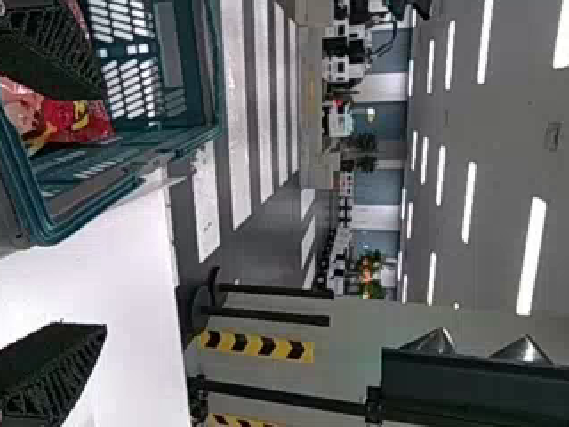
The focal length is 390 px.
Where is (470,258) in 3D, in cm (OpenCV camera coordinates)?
(275.5, 67.8, 601.0)

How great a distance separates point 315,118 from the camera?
23.994 ft

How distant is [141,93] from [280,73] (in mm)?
4730

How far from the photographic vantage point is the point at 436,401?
160.6 centimetres

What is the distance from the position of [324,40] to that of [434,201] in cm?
431.6

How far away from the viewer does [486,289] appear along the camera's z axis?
17.216 feet

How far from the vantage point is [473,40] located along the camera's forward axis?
6181mm

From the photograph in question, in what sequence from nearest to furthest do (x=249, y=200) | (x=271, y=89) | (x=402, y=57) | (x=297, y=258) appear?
(x=249, y=200) → (x=271, y=89) → (x=297, y=258) → (x=402, y=57)

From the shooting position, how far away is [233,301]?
3184 millimetres

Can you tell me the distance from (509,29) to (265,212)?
3.63 m

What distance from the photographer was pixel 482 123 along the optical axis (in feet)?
18.60

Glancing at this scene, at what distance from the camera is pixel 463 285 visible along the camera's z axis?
638.2 cm

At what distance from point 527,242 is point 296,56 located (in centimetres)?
401.6

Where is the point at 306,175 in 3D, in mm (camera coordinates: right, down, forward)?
(367, -671, 6813)

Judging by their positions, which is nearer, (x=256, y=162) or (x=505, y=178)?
(x=256, y=162)

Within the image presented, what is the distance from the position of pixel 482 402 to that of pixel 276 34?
14.011 ft

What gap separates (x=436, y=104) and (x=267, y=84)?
20.060 feet

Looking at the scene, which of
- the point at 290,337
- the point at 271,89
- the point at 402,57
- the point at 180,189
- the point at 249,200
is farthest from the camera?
the point at 402,57

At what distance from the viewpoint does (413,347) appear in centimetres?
177.6

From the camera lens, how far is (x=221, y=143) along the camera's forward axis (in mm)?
2964

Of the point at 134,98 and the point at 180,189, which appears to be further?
the point at 180,189

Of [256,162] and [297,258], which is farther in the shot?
[297,258]

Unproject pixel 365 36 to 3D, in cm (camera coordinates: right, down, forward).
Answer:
(189.4, -421.4, 930.2)
